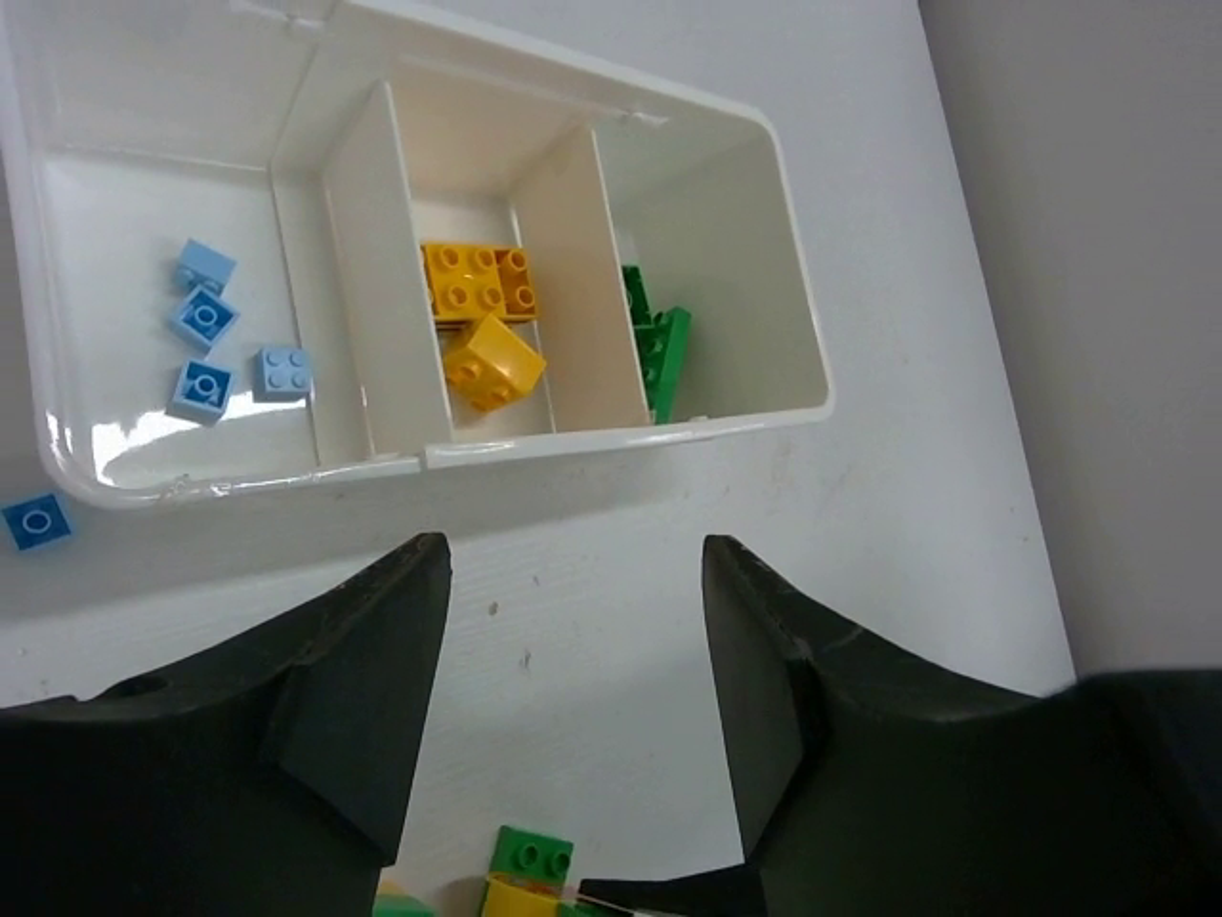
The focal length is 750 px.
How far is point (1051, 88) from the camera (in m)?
0.666
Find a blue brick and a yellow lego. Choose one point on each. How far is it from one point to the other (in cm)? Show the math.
Blue brick: pixel (201, 392), depth ≈ 24.2 cm
Yellow lego: pixel (493, 367), depth ≈ 28.6 cm
Gap across the image ≈ 8.9 cm
Depth gap = 28.6 − 24.2 = 4.4 cm
Straight-line distance = √(gap across the image² + depth gap²) = √(8.9² + 4.4²) = 9.9 cm
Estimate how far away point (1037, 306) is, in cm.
69.2
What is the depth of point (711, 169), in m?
0.350
